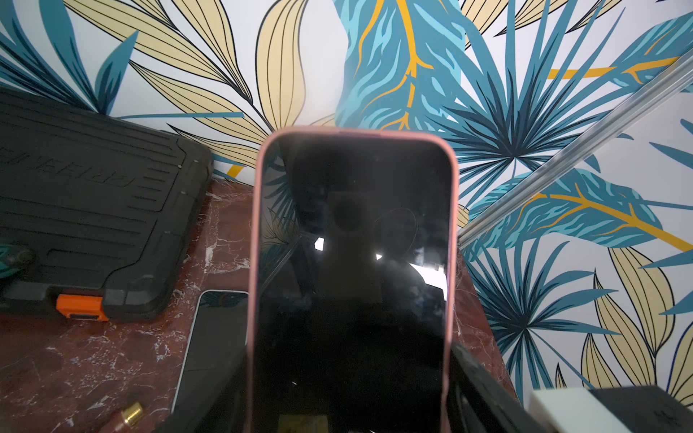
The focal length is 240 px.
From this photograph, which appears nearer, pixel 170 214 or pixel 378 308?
pixel 378 308

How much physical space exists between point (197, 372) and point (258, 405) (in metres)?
0.309

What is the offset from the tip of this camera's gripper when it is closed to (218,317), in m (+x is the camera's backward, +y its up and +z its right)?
(-0.263, -0.091, -0.188)

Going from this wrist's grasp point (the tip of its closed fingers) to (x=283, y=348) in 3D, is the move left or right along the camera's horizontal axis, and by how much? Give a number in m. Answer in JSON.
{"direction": "left", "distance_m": 0.023}

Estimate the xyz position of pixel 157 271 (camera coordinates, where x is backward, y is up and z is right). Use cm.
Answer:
(-29.7, -6.4, -23.1)

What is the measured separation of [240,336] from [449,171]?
1.240 feet

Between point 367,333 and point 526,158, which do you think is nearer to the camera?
point 367,333

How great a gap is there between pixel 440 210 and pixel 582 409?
8.4cm

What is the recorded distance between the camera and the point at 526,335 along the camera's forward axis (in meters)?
0.587

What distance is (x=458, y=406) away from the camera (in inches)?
3.21

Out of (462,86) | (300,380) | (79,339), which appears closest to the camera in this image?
(300,380)

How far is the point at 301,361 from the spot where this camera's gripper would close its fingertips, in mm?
18

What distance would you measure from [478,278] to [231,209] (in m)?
0.700

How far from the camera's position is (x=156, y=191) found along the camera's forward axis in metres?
0.348

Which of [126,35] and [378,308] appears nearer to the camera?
[378,308]

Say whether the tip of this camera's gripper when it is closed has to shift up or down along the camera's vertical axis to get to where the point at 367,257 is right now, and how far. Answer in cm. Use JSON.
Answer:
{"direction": "up", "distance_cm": 3.6}

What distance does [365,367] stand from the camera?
0.088m

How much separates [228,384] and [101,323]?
366 millimetres

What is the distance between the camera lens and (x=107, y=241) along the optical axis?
0.289 meters

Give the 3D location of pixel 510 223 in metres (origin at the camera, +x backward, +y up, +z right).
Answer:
(-0.672, -0.021, 0.456)

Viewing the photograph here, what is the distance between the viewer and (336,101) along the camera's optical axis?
0.428 metres

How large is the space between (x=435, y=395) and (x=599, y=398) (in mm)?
62

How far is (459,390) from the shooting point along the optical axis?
3.14 inches

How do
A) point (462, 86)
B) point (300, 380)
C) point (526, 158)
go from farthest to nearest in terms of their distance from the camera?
1. point (526, 158)
2. point (462, 86)
3. point (300, 380)

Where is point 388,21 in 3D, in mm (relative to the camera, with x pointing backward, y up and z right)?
(-349, 262, 62)

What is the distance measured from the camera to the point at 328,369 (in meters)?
0.088

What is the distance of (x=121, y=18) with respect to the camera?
31.1 centimetres
